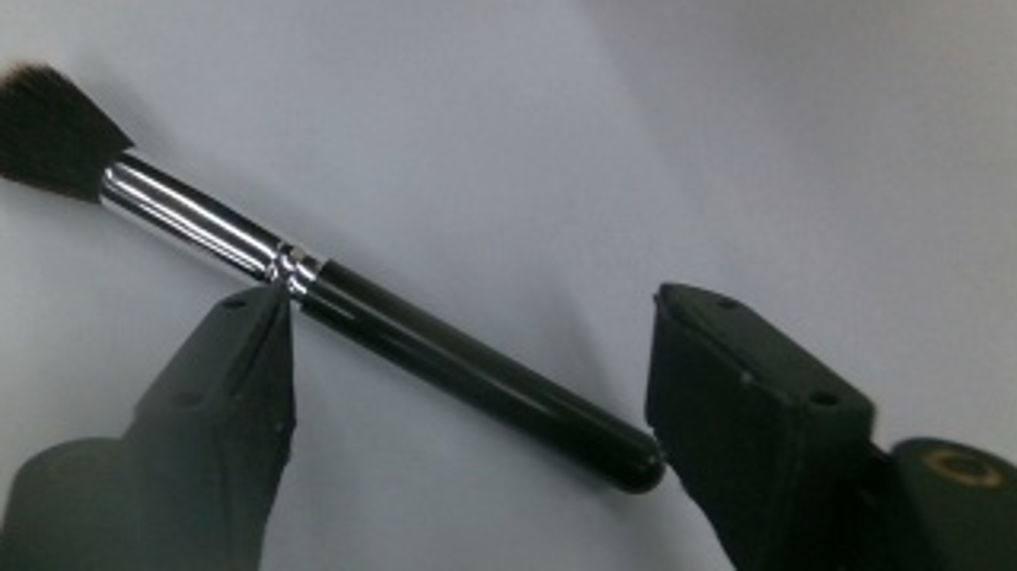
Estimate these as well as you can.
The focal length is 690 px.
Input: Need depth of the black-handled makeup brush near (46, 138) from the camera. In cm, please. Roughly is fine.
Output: 13
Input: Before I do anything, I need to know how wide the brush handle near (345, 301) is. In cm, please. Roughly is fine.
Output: 1
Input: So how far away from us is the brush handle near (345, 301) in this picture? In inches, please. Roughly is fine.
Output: 5
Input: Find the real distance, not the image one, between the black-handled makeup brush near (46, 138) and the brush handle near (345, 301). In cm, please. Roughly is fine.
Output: 7
